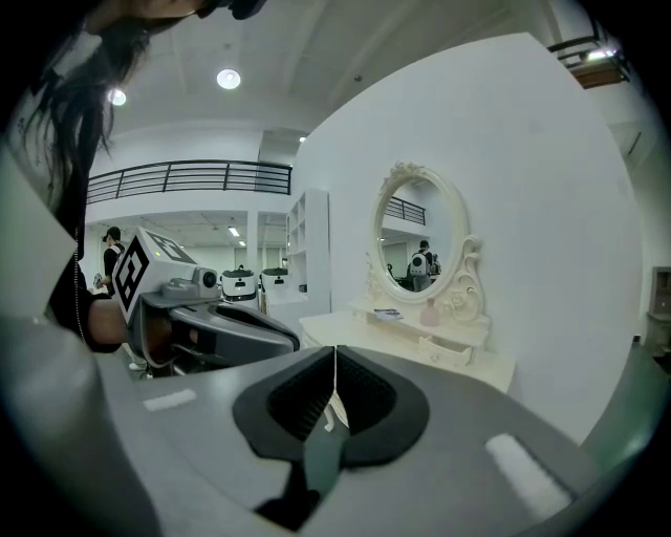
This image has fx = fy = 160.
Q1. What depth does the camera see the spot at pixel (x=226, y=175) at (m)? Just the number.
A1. 3.016

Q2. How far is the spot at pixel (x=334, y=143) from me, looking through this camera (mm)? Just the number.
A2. 1447

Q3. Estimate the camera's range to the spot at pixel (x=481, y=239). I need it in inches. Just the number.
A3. 16.9

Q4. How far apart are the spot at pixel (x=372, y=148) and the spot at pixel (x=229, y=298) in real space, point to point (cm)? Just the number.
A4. 257.0

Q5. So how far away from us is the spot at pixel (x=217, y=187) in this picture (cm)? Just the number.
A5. 294.0

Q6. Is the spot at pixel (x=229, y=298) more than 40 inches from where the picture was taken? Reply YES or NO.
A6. YES

